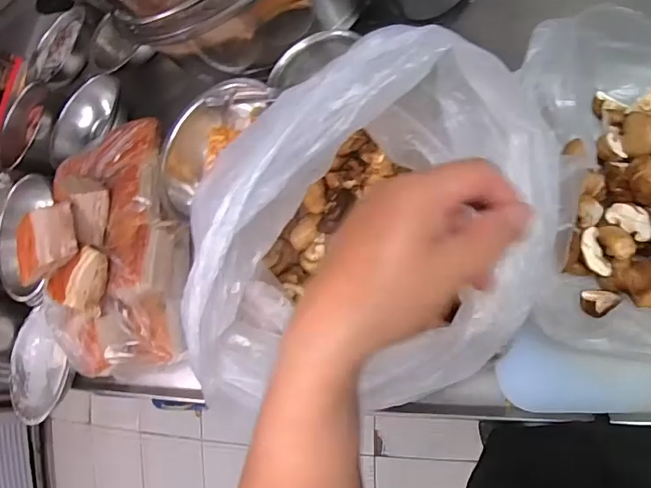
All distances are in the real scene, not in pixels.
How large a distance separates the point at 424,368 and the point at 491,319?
0.204ft

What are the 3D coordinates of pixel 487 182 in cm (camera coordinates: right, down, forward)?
(7.9, -3.2, 26.3)

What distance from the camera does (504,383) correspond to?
1.427ft

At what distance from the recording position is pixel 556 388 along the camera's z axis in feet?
1.34

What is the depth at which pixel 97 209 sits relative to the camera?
1.956 ft

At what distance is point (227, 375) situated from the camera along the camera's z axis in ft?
1.40

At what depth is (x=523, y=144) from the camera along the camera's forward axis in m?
0.34

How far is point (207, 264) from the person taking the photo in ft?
1.16

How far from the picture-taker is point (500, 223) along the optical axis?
258 mm

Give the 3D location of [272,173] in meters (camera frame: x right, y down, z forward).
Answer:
(-0.035, -0.044, 0.335)

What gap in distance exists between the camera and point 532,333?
1.313ft

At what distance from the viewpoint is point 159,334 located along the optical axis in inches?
23.06

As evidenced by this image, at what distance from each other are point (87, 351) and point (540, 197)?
0.51 metres

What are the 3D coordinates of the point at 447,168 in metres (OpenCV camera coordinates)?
(0.057, -0.037, 0.255)
